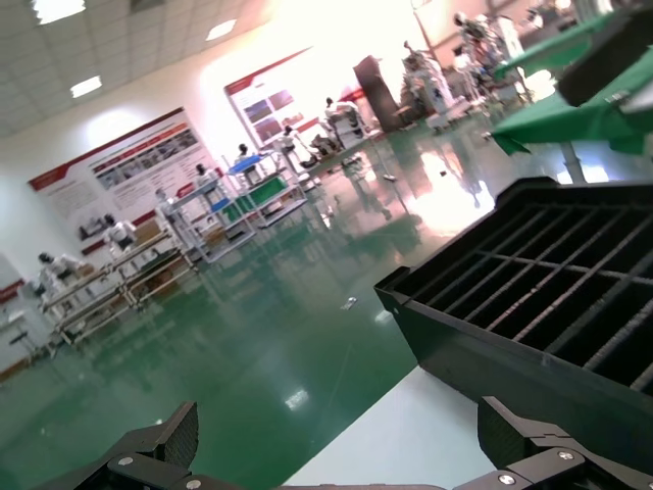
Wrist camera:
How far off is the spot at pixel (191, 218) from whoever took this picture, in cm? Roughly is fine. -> 695 centimetres.
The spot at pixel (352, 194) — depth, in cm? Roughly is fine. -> 573 centimetres.
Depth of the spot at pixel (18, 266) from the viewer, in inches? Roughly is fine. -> 248 inches.
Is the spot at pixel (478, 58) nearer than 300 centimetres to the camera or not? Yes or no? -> No.
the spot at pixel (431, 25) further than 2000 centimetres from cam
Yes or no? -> No.
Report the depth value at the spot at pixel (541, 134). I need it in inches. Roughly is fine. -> 65 inches.
